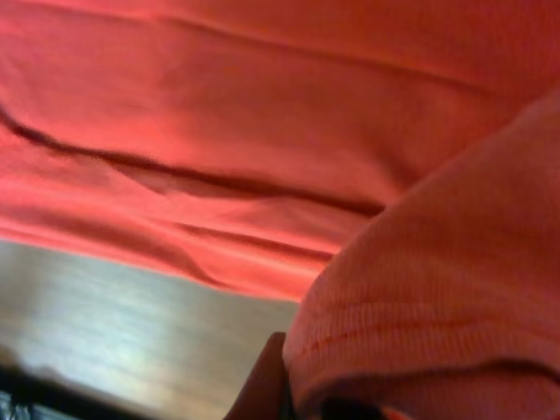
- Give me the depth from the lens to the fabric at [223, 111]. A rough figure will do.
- about 19 centimetres
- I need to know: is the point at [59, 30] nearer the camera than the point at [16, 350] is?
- yes
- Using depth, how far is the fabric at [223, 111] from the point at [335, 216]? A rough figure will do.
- about 8 centimetres
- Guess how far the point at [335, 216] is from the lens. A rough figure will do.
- about 20 centimetres
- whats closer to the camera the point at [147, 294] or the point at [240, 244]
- the point at [240, 244]
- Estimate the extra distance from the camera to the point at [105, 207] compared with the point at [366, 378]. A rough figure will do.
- about 17 centimetres
